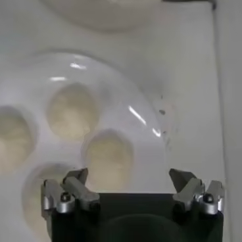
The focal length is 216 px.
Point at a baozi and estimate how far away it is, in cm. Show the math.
Position in the image: (108, 156)
Edges: (86, 165), (132, 158)
Span in pixels = sqrt((132 - 86)^2 + (165 - 158)^2) = 47 px
Physical span: about 7.8 cm
Distance = focal length * physical span / span in pixels = 216 * 7.8 / 47 = 35.8 cm
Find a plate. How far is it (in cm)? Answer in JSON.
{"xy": [123, 85], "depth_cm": 36.2}
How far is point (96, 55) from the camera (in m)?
0.360
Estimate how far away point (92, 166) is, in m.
0.338
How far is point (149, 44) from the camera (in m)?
0.397
